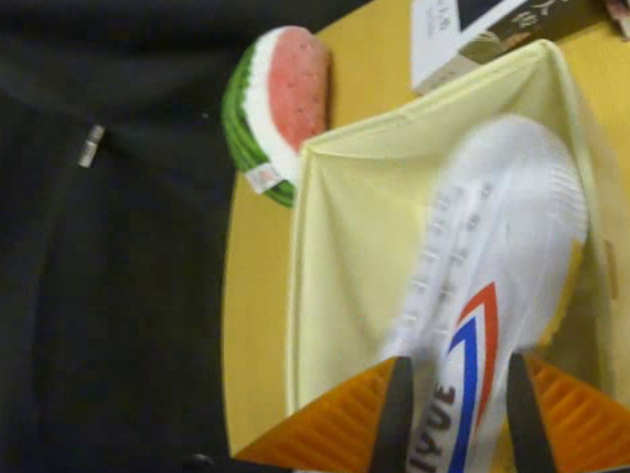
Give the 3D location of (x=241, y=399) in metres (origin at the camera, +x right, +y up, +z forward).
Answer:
(-0.121, -0.264, 0.590)

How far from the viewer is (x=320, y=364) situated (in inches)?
10.78

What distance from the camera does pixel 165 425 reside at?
87.8cm

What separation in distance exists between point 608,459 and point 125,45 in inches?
37.43

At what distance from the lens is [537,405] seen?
10.0cm

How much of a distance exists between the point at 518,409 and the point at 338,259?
20.4 centimetres

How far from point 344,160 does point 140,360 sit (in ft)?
2.681

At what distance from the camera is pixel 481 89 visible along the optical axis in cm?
21.4

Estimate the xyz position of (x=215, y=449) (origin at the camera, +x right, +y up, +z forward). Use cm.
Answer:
(-28.3, -57.4, 91.9)

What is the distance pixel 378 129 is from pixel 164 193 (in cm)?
83.2

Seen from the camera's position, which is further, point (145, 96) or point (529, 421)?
point (145, 96)

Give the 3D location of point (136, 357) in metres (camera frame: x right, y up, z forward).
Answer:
(-0.417, -0.305, 0.888)

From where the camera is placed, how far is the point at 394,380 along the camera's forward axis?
0.423 feet

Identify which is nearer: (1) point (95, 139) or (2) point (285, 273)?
(2) point (285, 273)

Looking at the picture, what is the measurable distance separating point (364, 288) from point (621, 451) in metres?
0.242

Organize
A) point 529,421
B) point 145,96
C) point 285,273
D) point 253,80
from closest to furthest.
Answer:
point 529,421
point 253,80
point 285,273
point 145,96

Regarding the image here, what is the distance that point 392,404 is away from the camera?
0.374 feet

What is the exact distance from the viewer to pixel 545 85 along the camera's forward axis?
0.198 metres

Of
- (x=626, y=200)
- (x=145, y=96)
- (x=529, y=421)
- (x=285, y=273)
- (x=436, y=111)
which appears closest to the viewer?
(x=529, y=421)

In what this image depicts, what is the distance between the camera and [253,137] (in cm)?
49.1

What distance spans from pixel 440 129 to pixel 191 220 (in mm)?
854

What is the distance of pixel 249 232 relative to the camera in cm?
66.2

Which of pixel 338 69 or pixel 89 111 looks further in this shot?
pixel 89 111
